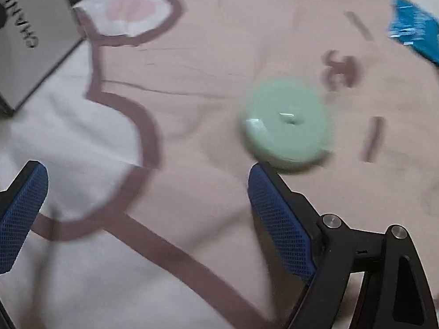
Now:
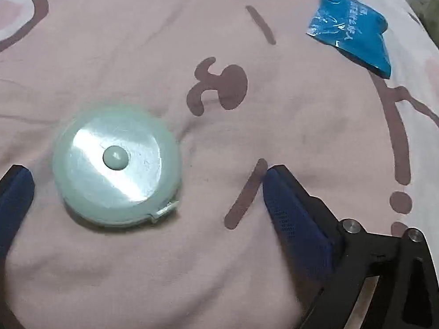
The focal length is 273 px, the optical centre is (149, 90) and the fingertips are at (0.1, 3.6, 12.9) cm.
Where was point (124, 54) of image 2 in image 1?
[272, 45]
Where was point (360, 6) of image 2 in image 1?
[424, 13]
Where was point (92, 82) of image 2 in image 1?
[255, 66]
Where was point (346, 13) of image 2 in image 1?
[414, 18]
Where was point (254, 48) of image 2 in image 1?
[360, 44]
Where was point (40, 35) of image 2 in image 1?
[190, 27]
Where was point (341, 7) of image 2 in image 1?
[410, 13]
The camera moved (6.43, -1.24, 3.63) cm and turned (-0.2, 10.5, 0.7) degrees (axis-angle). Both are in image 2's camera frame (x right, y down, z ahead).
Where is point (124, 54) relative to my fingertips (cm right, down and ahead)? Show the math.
In image 1: (272, 45)
Lens distortion: too large to triangulate
Estimated depth ~ 14.8 cm
Right of the camera = (x - centre x) * depth / focal length = (124 - 149) * 14.8 / 273 = -1.4 cm
Down from the camera = (y - centre y) * depth / focal length = (54 - 90) * 14.8 / 273 = -2.0 cm
From the fingertips = (right, down, depth) - fingertips = (-1.4, -2.0, 14.8) - (0.1, 3.6, 12.9) = (-1.5, -5.6, 1.9) cm
Is that point where the fingertips would close? no
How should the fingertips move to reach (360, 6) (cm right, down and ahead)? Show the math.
In image 1: (424, 13)
Lens distortion: too large to triangulate
Estimated depth ~ 15.0 cm
Right of the camera ~ 15.6 cm
Down from the camera ~ -6.2 cm
From the fingertips = (right, down, depth) - fingertips = (15.6, -6.2, 15.0) - (0.1, 3.6, 12.9) = (15.5, -9.8, 2.1) cm
Is that point where the fingertips would close? no
